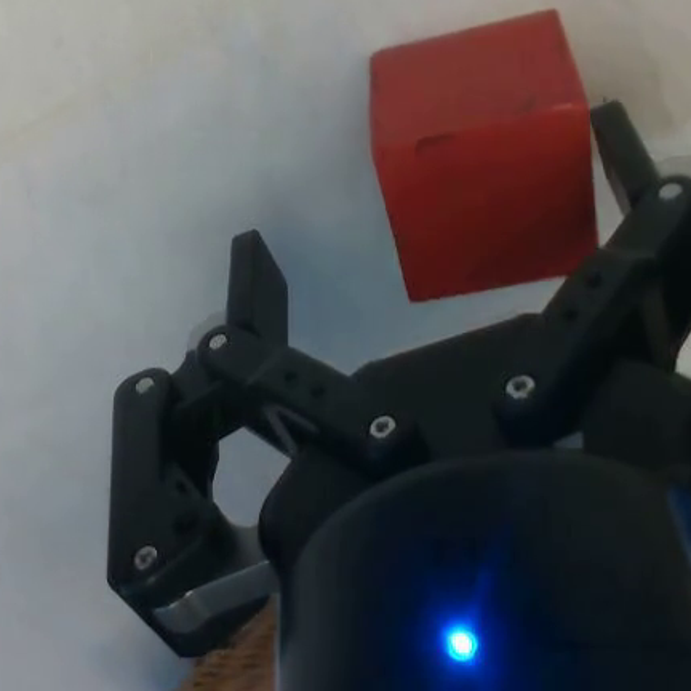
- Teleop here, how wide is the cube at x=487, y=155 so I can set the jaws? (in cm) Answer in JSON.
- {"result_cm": 4.7}
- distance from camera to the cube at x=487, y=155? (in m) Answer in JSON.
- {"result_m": 0.217}
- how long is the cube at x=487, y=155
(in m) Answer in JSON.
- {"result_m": 0.066}
